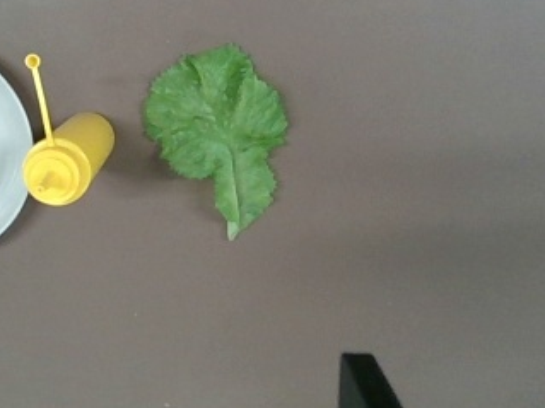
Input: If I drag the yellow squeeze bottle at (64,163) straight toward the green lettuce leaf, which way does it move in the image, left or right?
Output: right
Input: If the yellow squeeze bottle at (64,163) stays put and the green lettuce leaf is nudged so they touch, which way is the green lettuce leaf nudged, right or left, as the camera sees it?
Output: left
